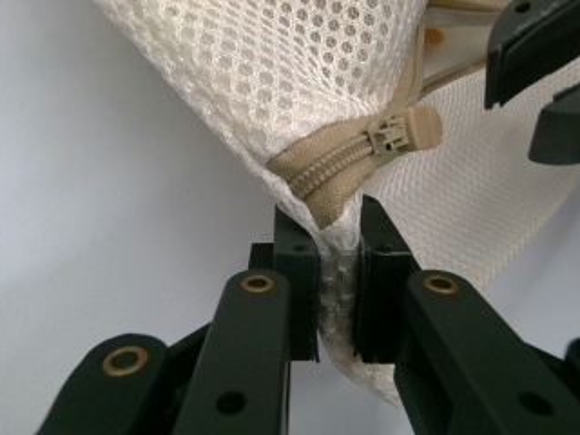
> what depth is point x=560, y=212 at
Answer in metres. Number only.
0.201
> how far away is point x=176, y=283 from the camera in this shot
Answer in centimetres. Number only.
12.4
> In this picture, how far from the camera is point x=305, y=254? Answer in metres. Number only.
0.078
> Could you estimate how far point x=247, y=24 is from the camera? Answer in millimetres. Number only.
89
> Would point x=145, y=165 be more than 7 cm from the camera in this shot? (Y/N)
Y.
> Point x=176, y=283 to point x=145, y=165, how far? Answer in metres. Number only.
0.041
